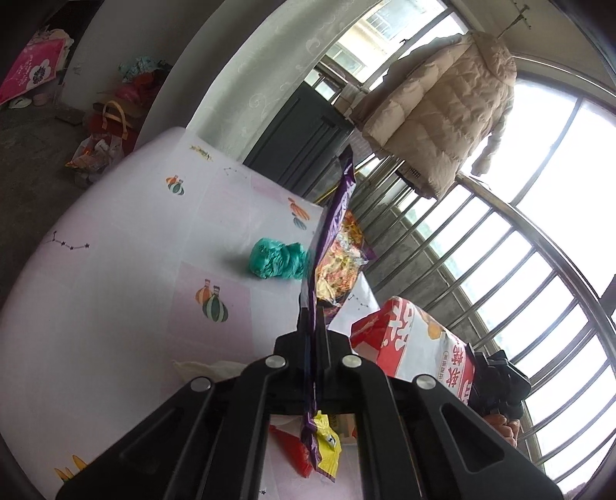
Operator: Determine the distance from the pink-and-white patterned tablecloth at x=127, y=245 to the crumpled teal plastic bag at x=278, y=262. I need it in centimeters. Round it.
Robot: From the pink-and-white patterned tablecloth at x=127, y=245 to the crumpled teal plastic bag at x=278, y=262 it is 19 cm.
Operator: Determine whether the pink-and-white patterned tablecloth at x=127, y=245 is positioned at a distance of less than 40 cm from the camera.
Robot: yes
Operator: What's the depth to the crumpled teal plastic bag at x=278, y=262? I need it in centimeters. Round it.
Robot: Along the camera's viewing axis, the crumpled teal plastic bag at x=278, y=262 is 31 cm out.
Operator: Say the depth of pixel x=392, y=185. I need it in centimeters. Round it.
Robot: Pixel x=392, y=185 lies at roughly 146 cm from the camera.
